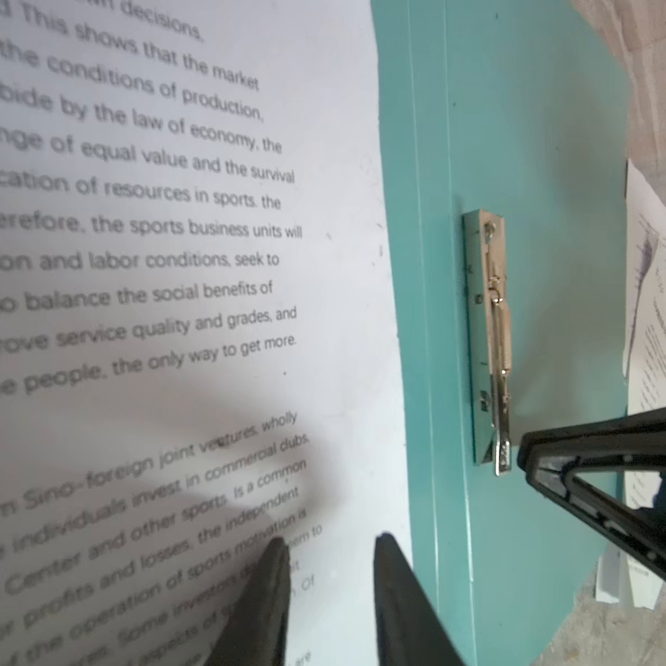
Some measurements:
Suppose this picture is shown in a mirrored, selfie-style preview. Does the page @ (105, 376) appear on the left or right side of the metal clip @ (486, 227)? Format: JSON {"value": "right"}
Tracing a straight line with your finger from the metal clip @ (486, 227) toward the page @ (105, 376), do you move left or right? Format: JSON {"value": "left"}
